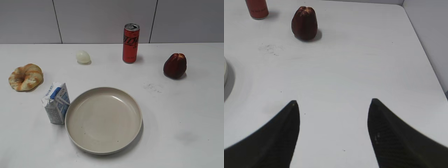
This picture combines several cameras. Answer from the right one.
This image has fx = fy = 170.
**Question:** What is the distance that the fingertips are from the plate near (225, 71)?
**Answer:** Around 34 cm.

